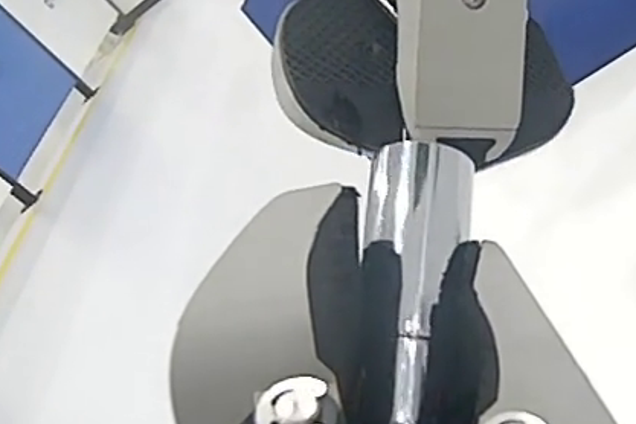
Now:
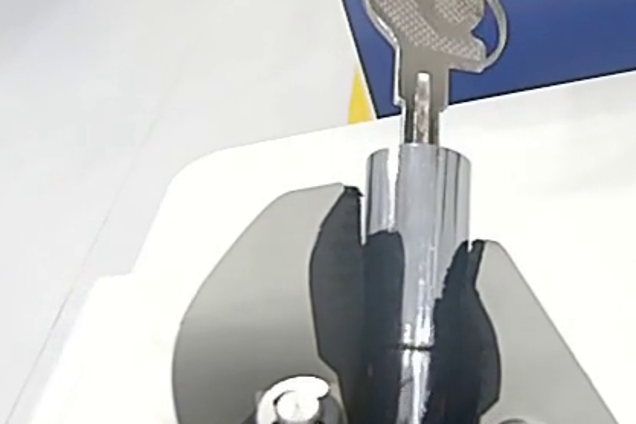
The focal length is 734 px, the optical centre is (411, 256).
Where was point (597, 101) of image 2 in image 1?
[585, 105]
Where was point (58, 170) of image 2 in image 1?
[170, 327]
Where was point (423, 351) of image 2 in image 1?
moved
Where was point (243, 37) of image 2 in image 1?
[289, 146]
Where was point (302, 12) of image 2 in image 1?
hidden
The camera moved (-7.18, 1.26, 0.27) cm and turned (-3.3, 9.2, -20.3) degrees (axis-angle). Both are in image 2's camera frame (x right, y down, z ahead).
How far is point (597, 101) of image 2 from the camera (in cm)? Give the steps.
In image 1: (585, 105)
Lens distortion: small
Corrected for the turn = (585, 105) rotated by (3.3, -9.2, 20.3) degrees = (515, 115)
Parallax in x = 515 − 597 = -82 px
Pixels from centre = 515 − 411 = 104 px
Depth = (focal length × move right − pixels from centre × move ahead) ÷ parallax = (734 × (-7.18) − 104 × 0.27) ÷ (-82) = (-5270.12 − 28.08) ÷ (-82) = -5298.2 ÷ (-82) = 64.6 cm
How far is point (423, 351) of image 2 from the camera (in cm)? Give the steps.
In image 1: it moved, so can't triangulate
Depth ≈ 10.9 cm
